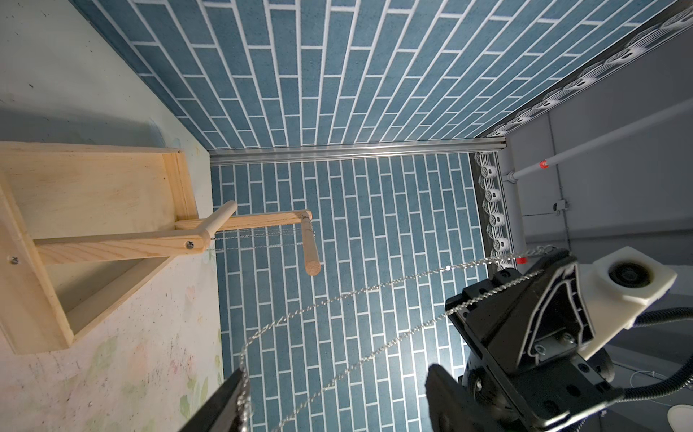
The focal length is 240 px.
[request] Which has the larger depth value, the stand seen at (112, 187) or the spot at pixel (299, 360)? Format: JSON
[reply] {"estimate": "spot at pixel (299, 360)"}
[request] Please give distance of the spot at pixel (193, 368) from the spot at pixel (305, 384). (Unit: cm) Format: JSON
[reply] {"estimate_cm": 33.8}
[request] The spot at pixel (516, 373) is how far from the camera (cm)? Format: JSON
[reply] {"estimate_cm": 16.4}
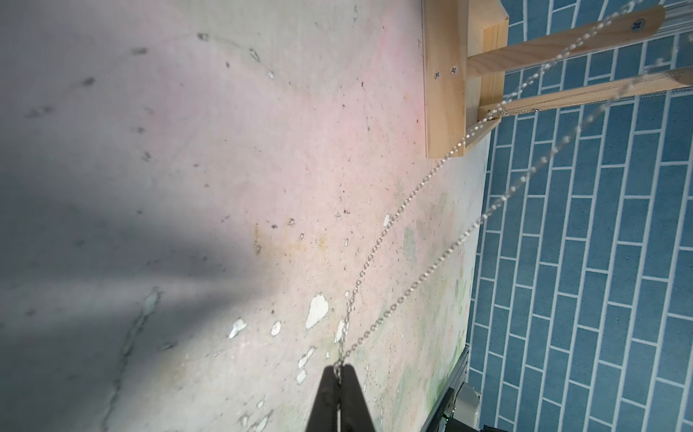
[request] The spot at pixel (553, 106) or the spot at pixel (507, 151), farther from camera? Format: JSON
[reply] {"estimate": "spot at pixel (507, 151)"}
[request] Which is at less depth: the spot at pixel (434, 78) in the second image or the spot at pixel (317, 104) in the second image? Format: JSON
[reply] {"estimate": "spot at pixel (317, 104) in the second image"}
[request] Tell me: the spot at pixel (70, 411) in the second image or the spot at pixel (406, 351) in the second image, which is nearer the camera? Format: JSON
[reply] {"estimate": "spot at pixel (70, 411) in the second image"}
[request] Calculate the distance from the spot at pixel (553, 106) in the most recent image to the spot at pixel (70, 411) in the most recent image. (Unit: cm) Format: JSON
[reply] {"estimate_cm": 54.5}
